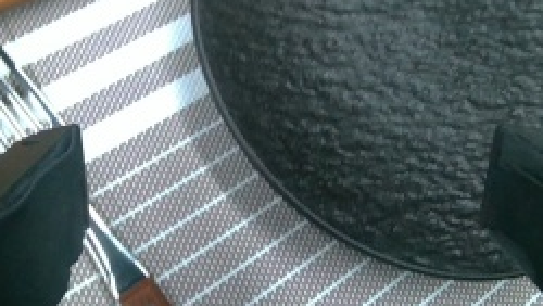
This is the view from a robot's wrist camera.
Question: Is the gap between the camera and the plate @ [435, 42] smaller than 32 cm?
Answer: Yep.

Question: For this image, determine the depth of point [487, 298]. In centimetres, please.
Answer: 19.6 cm.

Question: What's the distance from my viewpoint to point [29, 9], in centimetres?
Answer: 17.6 cm.

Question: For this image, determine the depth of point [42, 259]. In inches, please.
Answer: 3.0 in.

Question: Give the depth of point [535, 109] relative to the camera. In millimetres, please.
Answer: 207 mm.

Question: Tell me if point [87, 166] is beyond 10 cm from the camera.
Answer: Yep.

